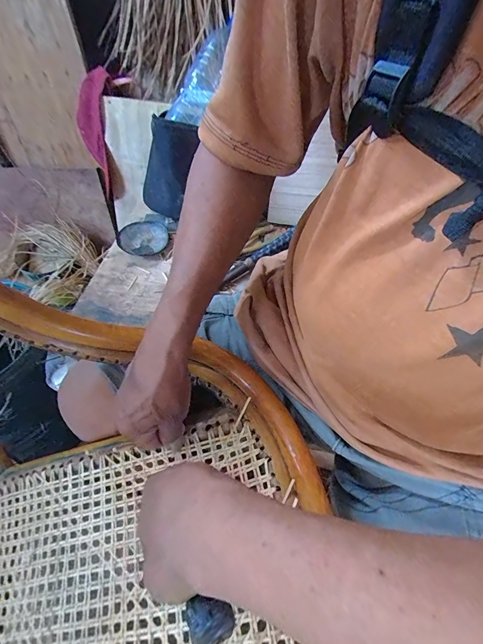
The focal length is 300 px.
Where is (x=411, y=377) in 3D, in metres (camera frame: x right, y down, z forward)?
(0.120, 0.039, 0.214)

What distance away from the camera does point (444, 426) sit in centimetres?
22.0

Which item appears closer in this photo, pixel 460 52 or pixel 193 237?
pixel 460 52

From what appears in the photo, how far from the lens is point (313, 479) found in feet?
0.888

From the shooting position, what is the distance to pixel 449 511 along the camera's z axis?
0.842ft

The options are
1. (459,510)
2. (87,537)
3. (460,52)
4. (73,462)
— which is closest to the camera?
(460,52)

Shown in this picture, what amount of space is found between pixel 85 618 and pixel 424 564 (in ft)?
1.043

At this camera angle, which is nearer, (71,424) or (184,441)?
(184,441)

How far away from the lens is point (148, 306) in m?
0.537

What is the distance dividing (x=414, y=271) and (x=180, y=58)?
725 mm

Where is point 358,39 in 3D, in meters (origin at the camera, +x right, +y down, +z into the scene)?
(0.069, -0.168, 0.180)

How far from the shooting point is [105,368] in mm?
330

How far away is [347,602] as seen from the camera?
0.118 meters

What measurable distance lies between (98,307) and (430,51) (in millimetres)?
530

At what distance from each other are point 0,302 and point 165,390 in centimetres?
15.4

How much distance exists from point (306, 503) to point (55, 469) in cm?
28.8

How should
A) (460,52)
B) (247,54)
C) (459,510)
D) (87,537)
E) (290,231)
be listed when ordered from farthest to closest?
(290,231) > (87,537) > (459,510) > (247,54) > (460,52)

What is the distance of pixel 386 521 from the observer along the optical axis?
0.903 ft

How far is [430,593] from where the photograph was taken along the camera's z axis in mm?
105

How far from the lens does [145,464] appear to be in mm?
321

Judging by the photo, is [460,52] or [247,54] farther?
[247,54]

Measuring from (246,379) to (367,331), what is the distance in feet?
0.466

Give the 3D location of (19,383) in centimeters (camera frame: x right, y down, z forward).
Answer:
(-35.7, 9.9, 48.7)
